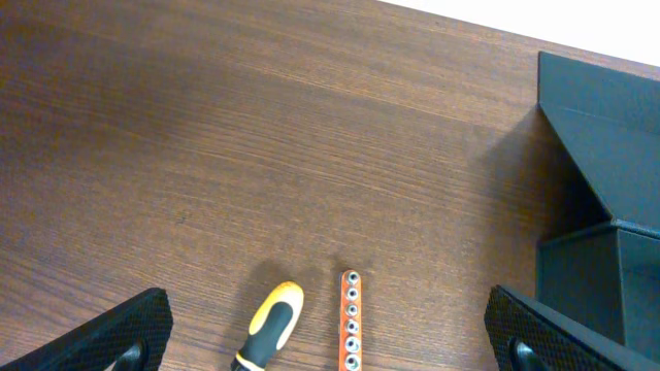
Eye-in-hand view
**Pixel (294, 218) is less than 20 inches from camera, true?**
yes

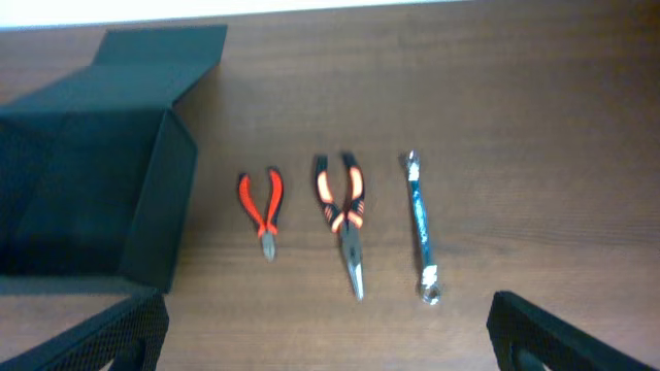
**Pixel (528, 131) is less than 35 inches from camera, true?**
yes

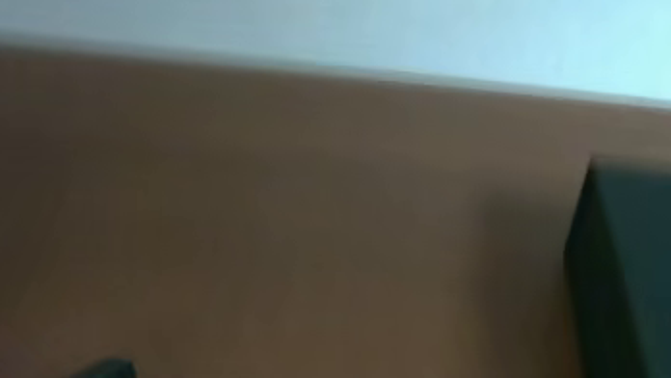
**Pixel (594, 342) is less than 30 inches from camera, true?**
yes

